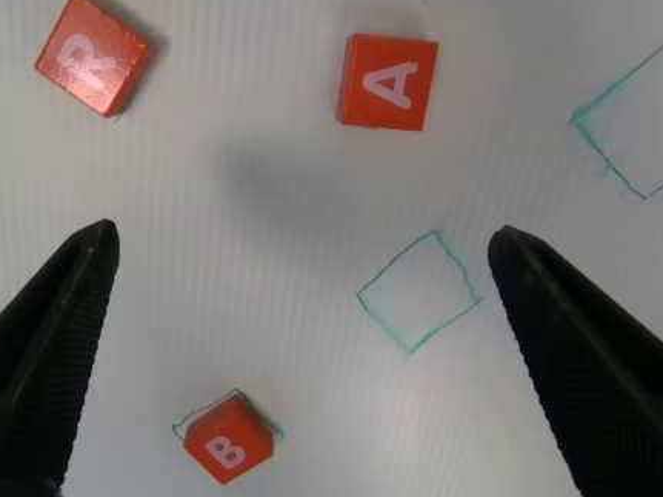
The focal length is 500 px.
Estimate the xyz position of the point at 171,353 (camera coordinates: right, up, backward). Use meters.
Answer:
(-0.072, -0.047, -0.215)

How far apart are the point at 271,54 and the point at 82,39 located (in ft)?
0.213

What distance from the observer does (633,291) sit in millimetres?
231

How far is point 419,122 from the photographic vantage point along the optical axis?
0.180 meters

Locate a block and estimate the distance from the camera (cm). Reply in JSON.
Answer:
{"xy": [389, 83], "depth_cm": 17.3}

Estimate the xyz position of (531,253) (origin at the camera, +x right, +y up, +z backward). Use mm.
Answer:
(43, -1, -115)

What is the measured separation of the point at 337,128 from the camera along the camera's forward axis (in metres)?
0.192

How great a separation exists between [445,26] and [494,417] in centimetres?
17.4

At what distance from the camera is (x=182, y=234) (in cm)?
19.7

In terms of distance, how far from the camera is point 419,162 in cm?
20.0

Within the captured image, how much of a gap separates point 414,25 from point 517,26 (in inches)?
1.45

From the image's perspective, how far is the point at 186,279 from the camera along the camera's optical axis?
0.204m

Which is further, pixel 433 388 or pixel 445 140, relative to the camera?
pixel 433 388

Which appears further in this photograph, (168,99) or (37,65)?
(168,99)

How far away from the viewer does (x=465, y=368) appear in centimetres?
23.5

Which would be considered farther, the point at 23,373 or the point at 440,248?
the point at 440,248

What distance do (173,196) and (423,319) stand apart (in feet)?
0.391

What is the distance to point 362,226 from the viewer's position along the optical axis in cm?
20.6
